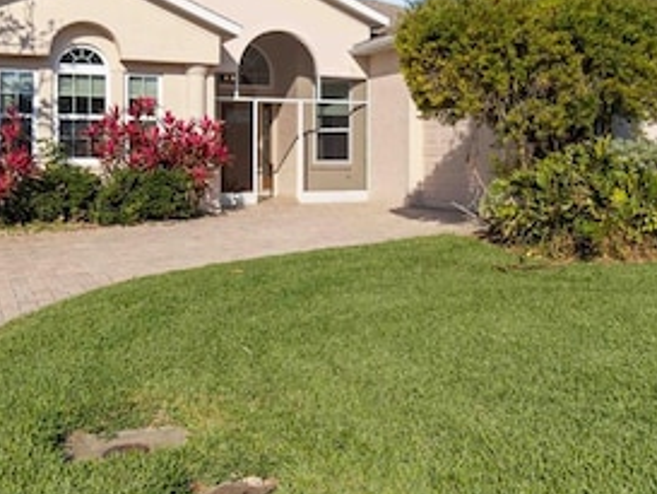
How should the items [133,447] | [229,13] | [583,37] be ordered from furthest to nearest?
[229,13] → [583,37] → [133,447]

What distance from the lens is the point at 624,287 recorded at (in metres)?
8.86

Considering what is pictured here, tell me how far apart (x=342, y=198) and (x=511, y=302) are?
14.0 metres

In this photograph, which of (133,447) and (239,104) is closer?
(133,447)

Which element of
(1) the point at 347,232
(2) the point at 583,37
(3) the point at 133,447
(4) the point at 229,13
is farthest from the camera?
(4) the point at 229,13

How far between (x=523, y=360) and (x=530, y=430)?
1458 millimetres

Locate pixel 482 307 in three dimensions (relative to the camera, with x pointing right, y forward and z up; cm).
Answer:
(146, 814, -56)

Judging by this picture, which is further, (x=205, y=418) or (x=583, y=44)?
(x=583, y=44)

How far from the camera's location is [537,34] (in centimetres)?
1207

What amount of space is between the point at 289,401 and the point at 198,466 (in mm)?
1088

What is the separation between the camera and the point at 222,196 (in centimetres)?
2035

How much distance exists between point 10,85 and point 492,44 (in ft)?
31.8

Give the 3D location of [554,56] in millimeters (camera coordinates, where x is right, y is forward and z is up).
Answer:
(3291, 12163, 2759)

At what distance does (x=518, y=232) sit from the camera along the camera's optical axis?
11.9m

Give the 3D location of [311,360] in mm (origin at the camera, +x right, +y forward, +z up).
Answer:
(-115, 6595, -837)

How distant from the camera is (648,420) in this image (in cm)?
492

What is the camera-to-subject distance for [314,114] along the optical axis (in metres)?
22.0

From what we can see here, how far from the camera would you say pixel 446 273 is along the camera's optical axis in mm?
10104

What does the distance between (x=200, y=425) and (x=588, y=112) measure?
9.05 meters

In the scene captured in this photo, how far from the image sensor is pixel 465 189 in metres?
18.9

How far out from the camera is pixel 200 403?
18.9 feet

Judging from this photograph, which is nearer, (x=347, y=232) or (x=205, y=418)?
(x=205, y=418)

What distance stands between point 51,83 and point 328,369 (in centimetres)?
1282
